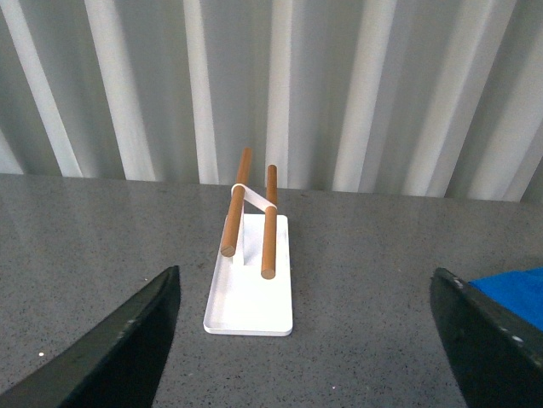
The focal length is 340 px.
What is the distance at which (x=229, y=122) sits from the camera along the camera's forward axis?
659 millimetres

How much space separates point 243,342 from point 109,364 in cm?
35.2

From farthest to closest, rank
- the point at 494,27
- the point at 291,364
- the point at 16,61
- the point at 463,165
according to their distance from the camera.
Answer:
the point at 463,165
the point at 16,61
the point at 494,27
the point at 291,364

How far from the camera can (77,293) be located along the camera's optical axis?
0.447m

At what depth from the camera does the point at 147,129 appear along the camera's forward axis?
0.667m

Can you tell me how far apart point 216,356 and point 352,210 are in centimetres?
38.6

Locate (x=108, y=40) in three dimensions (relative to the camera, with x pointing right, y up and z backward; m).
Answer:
(-0.271, 0.272, -0.566)

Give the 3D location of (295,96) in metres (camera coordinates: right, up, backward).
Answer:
(0.042, 0.192, -0.608)

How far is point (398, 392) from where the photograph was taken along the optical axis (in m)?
0.346

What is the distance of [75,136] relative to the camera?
0.681 meters

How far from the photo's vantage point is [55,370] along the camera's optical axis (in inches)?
2.38

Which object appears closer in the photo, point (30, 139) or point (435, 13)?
point (435, 13)

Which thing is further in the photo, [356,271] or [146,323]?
[356,271]

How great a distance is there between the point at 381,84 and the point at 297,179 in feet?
0.798

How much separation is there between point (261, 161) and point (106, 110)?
326mm

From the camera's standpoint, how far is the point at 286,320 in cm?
41.5

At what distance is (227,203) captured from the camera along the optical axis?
0.658m

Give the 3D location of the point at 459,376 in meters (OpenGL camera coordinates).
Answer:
(0.048, -0.044, -0.086)

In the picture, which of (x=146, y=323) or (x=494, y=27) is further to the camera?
(x=494, y=27)

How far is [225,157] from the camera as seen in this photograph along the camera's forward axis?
27.21 inches

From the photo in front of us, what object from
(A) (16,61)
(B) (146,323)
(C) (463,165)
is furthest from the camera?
(C) (463,165)

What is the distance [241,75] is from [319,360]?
49.4cm

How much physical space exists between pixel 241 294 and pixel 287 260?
95 millimetres
